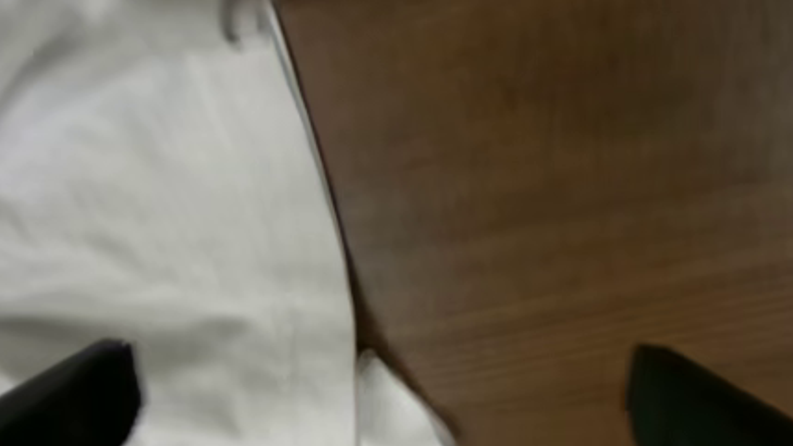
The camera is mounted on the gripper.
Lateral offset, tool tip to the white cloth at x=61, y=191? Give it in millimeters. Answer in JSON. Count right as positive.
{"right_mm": -103}
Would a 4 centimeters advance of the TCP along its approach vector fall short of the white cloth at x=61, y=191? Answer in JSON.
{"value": true}
